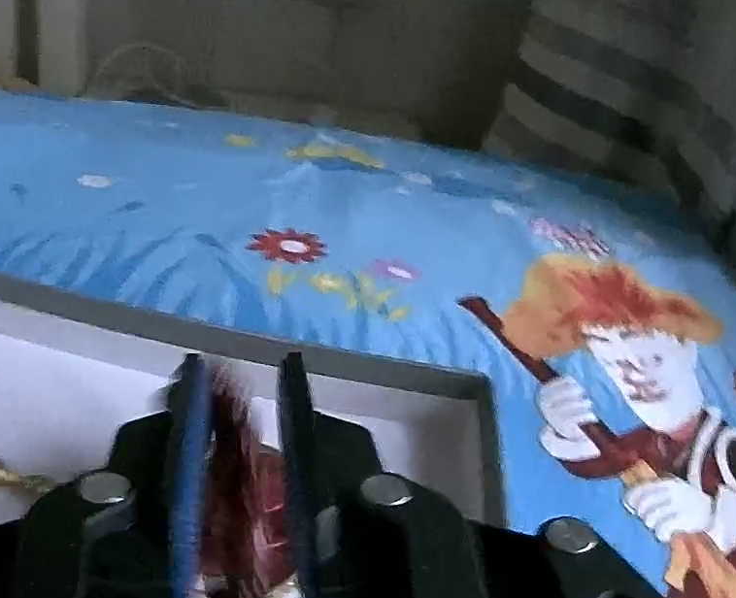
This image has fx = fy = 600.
Along the camera's viewing axis, point column 366, row 493 is 0.080 metres out.
The distance between the lens and point column 345, row 172 is 0.400 metres.
Point column 611, row 404 appears at a camera distance of 0.273 metres.
Point column 611, row 404 lies at a distance from point column 345, row 172 of about 0.231 metres.
In this image, the depth of point column 608, row 192 is roughly 0.480 metres.
